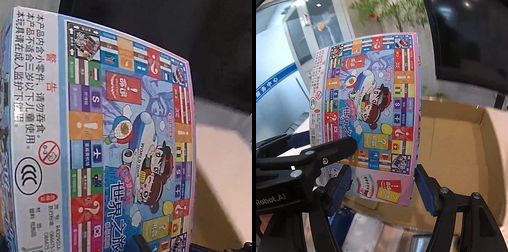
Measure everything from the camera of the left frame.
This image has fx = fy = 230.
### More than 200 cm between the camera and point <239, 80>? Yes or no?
No

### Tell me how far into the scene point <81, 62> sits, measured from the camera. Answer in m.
Its depth is about 0.114 m.

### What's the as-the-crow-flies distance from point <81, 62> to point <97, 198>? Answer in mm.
69 mm or so.

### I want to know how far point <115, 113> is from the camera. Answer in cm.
Around 12.5 cm.

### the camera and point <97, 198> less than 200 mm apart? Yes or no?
Yes

